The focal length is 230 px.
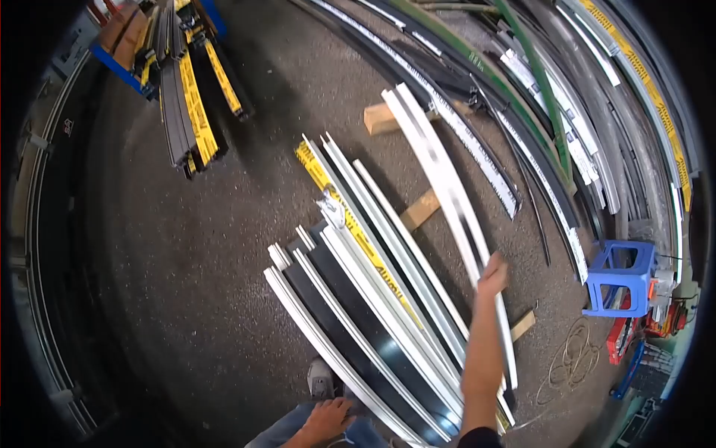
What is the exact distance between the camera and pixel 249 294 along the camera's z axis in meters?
0.787

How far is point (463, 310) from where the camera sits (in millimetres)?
808

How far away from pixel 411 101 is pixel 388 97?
3.09 inches

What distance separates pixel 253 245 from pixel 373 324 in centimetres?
51.7

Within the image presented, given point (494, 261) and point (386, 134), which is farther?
point (386, 134)

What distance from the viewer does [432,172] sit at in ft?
2.171

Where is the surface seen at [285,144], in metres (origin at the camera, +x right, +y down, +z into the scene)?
(-0.286, -0.336, 0.845)

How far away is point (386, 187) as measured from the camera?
0.824m

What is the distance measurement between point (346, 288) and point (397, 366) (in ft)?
1.068

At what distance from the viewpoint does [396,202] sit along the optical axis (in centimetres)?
81.3

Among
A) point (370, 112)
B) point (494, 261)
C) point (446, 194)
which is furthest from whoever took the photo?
point (370, 112)

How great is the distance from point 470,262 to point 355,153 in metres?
0.564

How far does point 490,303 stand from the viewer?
45.2 cm

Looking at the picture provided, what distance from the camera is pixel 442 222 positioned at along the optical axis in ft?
2.662

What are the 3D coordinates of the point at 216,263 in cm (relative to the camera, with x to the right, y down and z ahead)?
(-57.0, 14.0, 79.7)

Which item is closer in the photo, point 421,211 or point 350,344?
point 350,344

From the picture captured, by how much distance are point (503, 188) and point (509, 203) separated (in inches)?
2.38

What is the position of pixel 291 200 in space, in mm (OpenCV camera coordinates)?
(-239, -104, 818)

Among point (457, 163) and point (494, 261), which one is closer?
point (494, 261)

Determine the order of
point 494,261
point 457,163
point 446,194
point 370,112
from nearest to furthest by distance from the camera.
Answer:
point 494,261, point 446,194, point 370,112, point 457,163

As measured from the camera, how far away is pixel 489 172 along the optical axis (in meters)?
0.702

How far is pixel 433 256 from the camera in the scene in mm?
798

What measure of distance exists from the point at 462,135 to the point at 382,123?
297mm
